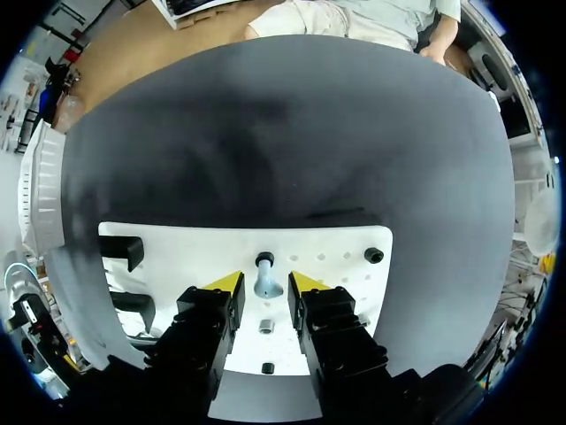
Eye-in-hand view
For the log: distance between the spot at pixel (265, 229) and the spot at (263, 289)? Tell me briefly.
About 47 mm, straight-line.
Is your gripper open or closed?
Your gripper is open, with a gap between its two fingers.
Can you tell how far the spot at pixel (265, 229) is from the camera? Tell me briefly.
The camera is 133 mm from the spot at pixel (265, 229).
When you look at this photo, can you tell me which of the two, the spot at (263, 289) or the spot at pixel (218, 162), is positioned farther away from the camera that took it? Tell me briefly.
the spot at pixel (218, 162)
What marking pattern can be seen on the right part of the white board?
It has a scattering of small round dots or holes.
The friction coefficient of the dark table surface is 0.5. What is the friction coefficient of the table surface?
It is 0.5.
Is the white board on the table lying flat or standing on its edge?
The white board is lying flat on the table.
